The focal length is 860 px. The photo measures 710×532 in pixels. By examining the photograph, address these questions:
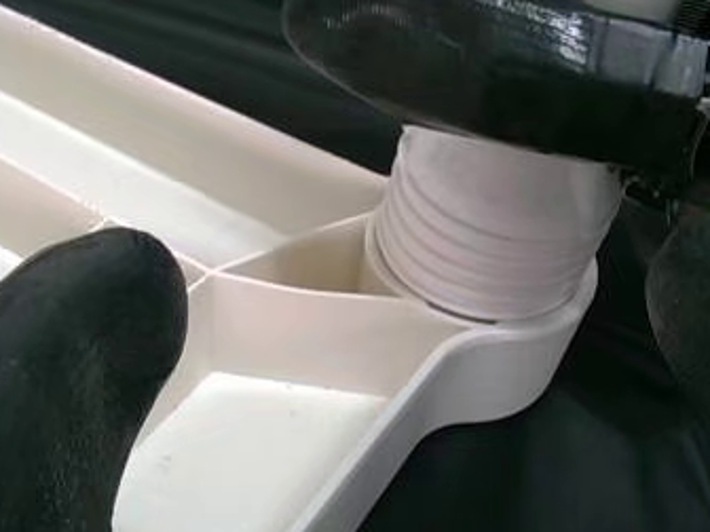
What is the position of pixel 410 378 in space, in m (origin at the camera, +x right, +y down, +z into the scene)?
(0.012, 0.023, 0.178)

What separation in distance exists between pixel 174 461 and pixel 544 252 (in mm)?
87

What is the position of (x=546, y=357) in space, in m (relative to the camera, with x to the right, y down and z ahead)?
(0.044, 0.021, 0.200)

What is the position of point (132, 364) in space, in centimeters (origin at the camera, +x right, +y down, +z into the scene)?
(-2.2, 1.0, 8.7)

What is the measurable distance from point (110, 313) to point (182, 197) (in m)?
0.159

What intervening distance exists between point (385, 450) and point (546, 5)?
9.2 cm

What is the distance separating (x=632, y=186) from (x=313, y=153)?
83 mm

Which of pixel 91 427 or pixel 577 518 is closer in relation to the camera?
pixel 91 427

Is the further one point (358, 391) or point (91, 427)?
point (358, 391)

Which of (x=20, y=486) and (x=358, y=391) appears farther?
(x=358, y=391)

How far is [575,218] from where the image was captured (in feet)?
0.560

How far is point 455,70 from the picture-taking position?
0.128 m

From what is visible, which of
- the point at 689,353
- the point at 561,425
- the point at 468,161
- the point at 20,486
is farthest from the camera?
the point at 561,425

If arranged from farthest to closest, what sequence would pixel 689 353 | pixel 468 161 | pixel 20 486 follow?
pixel 468 161, pixel 689 353, pixel 20 486

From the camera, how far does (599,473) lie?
0.649 ft

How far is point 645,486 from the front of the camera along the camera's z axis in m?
0.197

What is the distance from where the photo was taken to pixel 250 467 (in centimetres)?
17.5

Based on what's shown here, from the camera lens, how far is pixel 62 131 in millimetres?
251

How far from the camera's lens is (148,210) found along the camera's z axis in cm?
23.2

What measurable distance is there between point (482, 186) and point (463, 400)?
0.179 ft

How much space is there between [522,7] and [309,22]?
0.035 meters

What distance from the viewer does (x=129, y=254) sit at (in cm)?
9.0

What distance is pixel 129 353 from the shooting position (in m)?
0.086
